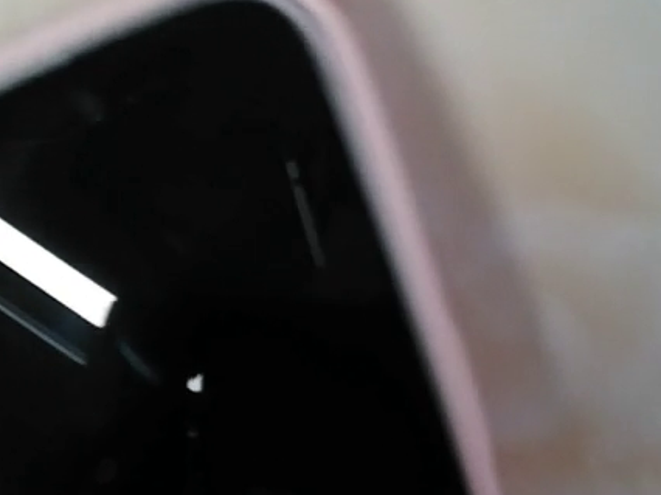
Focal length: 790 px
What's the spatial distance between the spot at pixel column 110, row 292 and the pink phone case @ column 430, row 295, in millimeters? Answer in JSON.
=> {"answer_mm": 44}
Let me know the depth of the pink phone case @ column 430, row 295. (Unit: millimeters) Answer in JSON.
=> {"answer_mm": 103}
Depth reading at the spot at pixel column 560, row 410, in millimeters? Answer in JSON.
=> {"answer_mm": 105}
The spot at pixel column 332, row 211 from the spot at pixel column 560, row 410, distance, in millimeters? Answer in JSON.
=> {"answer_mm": 41}
